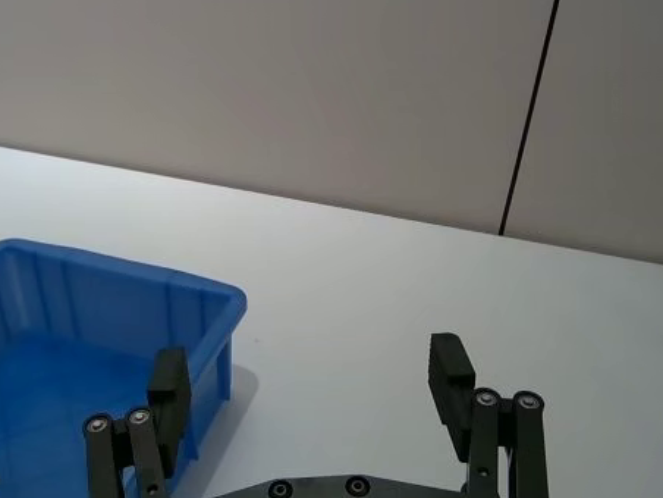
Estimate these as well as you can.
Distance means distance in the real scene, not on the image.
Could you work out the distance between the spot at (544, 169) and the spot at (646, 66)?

about 11.2 centimeters

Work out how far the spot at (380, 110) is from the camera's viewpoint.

about 52.3 centimeters

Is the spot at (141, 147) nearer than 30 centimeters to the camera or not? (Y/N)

N

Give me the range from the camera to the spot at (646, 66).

about 45.5 centimeters

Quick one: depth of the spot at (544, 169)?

about 51.9 centimeters

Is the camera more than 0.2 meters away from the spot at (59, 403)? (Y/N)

Y

